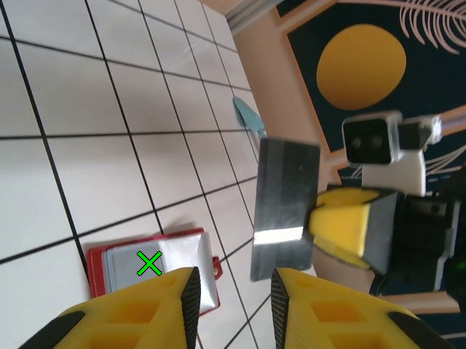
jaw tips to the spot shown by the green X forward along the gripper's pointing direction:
0.17 meters
